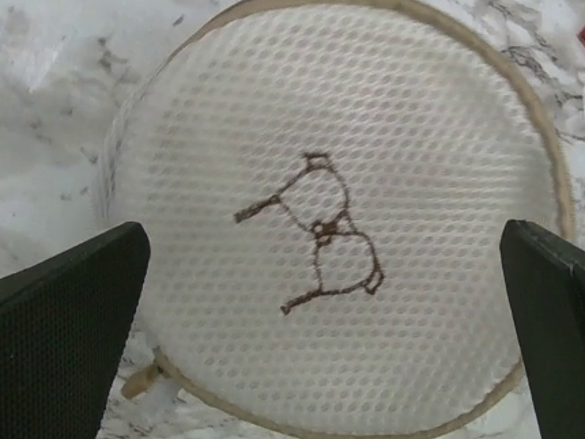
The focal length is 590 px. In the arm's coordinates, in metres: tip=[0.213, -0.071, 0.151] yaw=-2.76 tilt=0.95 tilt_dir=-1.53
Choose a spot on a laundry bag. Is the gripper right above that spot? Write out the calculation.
Laundry bag: pixel (335, 235)
Where the gripper would land: (258, 213)
Offset right in the picture ≈ 0.026 m
Offset up in the picture ≈ -0.008 m
Picture right, in the arm's axes = (cos(yaw), sin(yaw)) = (cos(-2.76), sin(-2.76)) = (-0.928, -0.372)
Picture up, in the arm's axes = (-sin(yaw), cos(yaw)) = (0.372, -0.928)
Move = offset right × picture right + offset up × picture up = 0.026 × (-0.928, -0.372) + (-0.008) × (0.372, -0.928) = (-0.027, -0.002) m
Goal = tip + move = (0.213, -0.071) + (-0.027, -0.002) = (0.186, -0.073) m
Length of the move = √((-0.027)² + (-0.002)²) = 0.027 m
Lined up (within 0.02 m)? 0.027 ≥ 0.02, so no
